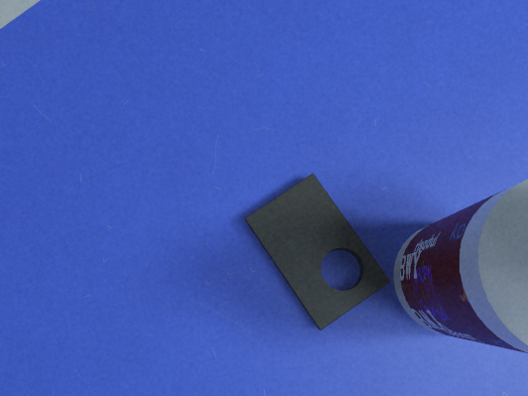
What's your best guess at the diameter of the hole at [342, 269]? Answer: 2.5 cm
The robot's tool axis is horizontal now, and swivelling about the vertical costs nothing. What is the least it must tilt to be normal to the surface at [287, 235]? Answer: 90°
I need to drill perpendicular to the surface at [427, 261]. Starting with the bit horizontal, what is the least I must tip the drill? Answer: 0°
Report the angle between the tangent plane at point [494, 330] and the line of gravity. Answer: 0°
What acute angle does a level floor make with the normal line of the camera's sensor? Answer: 77°
